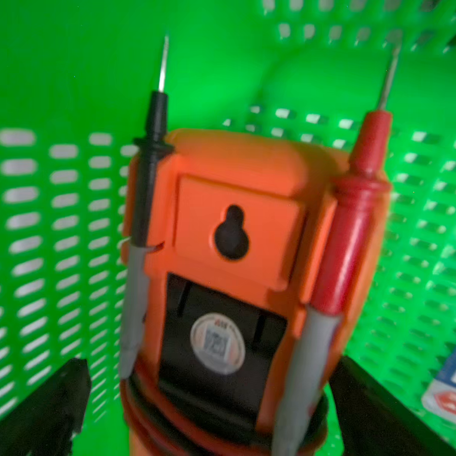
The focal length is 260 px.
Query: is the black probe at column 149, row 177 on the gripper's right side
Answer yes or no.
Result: no
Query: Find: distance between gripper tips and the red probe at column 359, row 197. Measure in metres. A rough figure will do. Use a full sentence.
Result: Distance from the claw tips to the red probe at column 359, row 197 is estimated at 0.07 m.
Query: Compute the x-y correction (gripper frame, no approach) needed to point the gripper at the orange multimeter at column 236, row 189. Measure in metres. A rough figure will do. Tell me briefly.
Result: Move 0.01 m to the right and 0.06 m up.
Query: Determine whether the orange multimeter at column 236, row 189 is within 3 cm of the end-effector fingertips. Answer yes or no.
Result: no
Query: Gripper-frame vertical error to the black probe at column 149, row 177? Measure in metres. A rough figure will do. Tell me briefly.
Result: Move 0.06 m up.
